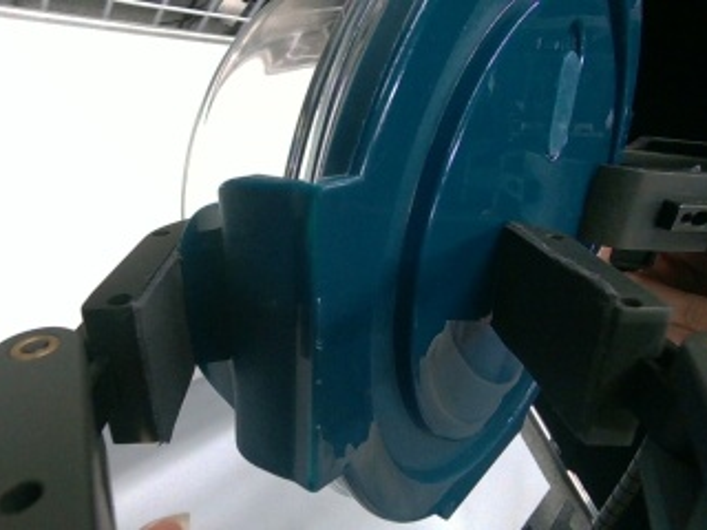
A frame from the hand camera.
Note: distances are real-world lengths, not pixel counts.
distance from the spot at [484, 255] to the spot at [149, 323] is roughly 6.8 cm
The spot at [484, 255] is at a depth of 10.3 cm.
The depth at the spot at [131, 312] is 6.8 cm.
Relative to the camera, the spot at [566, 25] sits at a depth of 10.5 cm.
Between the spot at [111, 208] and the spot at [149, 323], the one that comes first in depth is the spot at [149, 323].
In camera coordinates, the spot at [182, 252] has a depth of 8.7 cm.
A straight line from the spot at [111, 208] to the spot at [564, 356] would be 37.2 cm long.
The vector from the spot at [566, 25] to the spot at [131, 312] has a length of 10.4 cm.
